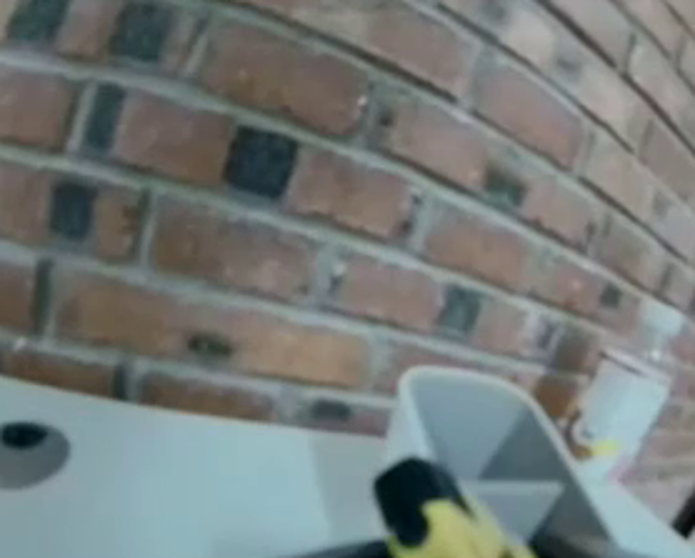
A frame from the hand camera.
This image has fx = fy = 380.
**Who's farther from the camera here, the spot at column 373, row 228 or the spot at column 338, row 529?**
spot at column 373, row 228

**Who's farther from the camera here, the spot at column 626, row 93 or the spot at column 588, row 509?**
spot at column 626, row 93

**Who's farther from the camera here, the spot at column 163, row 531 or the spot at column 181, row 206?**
spot at column 181, row 206

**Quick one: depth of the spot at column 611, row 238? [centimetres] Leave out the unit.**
31.1

